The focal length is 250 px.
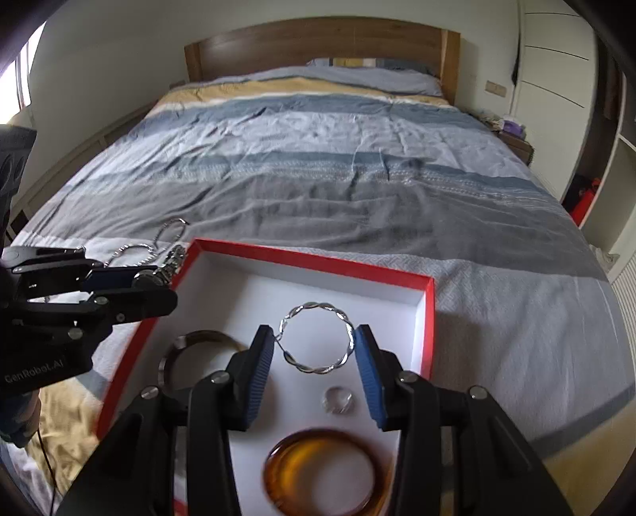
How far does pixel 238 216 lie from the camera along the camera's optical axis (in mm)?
289

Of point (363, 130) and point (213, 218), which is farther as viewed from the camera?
point (363, 130)

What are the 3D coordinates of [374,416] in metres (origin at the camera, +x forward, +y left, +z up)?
(0.071, -0.021, -0.052)

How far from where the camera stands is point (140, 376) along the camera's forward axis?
146mm

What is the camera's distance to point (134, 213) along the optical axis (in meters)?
0.32

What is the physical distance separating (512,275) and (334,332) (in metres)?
0.21

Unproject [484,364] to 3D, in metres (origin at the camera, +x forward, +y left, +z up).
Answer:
(0.148, -0.135, -0.077)

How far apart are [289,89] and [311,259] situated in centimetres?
110.7

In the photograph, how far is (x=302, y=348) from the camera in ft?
0.57

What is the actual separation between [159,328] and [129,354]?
0.120 ft

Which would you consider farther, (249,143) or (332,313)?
(249,143)

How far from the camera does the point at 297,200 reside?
30.3 cm

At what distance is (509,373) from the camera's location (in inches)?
5.37

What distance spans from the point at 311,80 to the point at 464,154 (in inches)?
35.97

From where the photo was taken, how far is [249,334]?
18.4 cm

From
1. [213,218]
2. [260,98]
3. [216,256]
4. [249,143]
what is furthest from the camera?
[260,98]

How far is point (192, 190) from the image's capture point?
0.35m

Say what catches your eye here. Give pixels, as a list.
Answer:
- amber bangle (326,471)
- small silver ring (338,399)
- dark metal bangle (191,352)
- twisted silver bangle (316,337)
